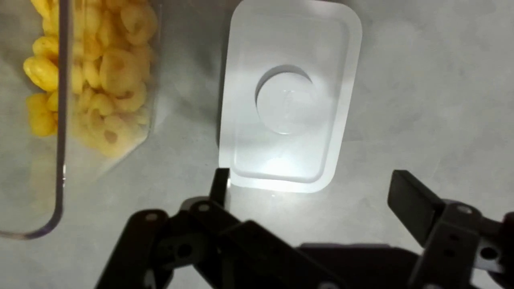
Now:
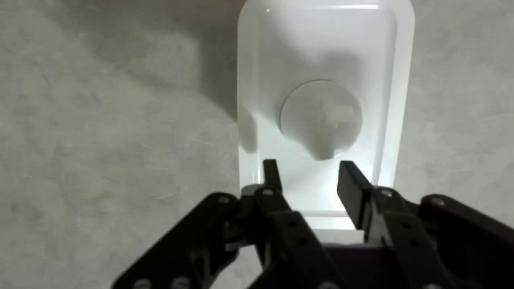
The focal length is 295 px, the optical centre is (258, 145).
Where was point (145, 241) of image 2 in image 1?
out of view
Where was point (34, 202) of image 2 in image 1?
out of view
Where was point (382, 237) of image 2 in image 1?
on the gripper
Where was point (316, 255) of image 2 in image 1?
on the gripper
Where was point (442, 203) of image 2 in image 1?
on the gripper
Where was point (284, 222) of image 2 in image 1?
on the gripper
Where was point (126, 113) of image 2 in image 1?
out of view
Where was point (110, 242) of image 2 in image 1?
out of view
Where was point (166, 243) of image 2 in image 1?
on the gripper
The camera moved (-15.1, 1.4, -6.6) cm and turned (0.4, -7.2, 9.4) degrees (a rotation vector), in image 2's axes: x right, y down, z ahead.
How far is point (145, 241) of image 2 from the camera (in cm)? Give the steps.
Same point in image 1: out of view, so can't triangulate
Depth by eye ~ 42.4 cm
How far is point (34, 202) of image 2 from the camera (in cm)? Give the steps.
Same point in image 1: out of view, so can't triangulate
Depth by eye ~ 41.6 cm
